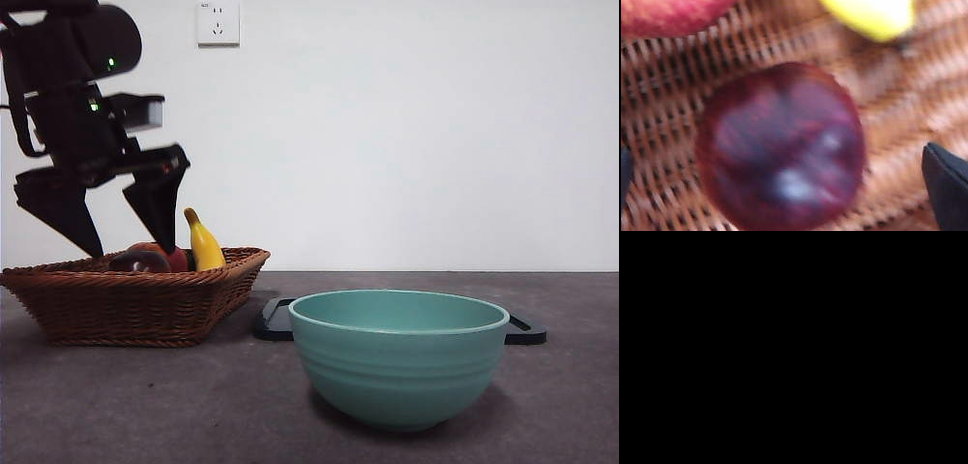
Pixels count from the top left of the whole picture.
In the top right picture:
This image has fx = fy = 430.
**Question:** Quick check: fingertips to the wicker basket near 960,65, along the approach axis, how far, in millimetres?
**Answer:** About 53 millimetres, forward only.

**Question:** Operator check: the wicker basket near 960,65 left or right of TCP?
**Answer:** Pretty sure it's right.

